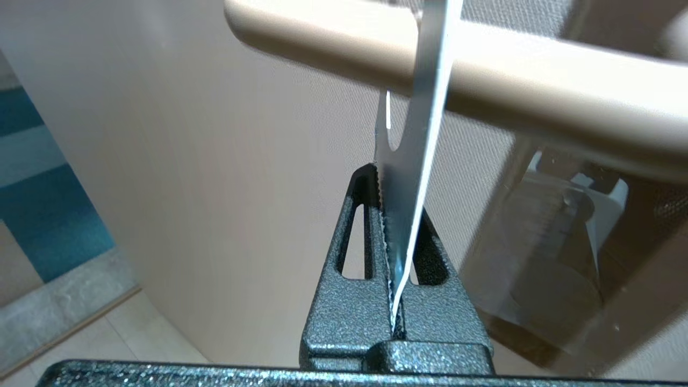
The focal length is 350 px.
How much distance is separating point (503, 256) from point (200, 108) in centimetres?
25.2

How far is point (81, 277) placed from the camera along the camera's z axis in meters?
1.15

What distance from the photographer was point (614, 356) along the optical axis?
0.15m

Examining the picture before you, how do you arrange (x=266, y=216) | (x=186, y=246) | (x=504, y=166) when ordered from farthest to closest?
(x=186, y=246), (x=266, y=216), (x=504, y=166)

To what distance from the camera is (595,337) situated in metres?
0.15

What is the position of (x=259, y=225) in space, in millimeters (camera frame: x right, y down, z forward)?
(-81, 28, 329)

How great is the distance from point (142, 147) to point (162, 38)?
20.0 cm

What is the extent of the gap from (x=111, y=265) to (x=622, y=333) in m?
1.41

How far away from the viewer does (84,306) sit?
107.7cm

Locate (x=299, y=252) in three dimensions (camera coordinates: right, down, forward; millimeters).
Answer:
(-40, 49, 306)

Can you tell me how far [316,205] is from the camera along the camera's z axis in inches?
9.98

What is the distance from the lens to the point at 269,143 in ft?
0.82

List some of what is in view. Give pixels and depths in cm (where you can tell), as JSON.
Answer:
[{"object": "handle", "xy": [537, 80]}, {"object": "glossy brown backplate", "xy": [565, 242], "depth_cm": 14.1}, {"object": "sign", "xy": [408, 177]}]

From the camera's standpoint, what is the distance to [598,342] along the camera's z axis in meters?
0.15

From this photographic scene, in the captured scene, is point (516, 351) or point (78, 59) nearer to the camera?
point (516, 351)

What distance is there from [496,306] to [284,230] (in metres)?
0.18

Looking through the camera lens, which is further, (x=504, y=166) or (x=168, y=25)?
(x=168, y=25)

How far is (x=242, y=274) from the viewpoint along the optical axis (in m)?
0.43
